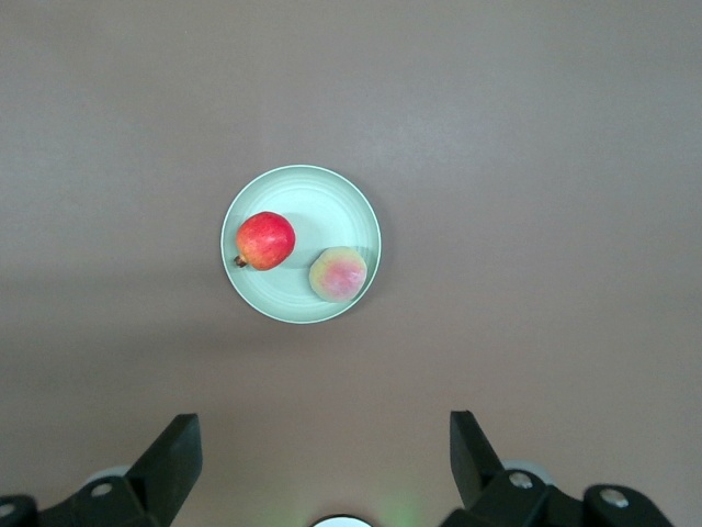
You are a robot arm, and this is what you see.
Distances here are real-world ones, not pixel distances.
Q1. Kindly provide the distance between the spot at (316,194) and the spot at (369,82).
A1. 6.8 inches

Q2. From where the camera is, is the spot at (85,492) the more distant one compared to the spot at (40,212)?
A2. No

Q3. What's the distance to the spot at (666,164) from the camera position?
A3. 24.4 inches

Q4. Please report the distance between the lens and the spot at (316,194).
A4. 23.9 inches

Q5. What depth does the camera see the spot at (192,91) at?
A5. 23.0 inches

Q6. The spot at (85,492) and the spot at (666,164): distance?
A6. 30.1 inches

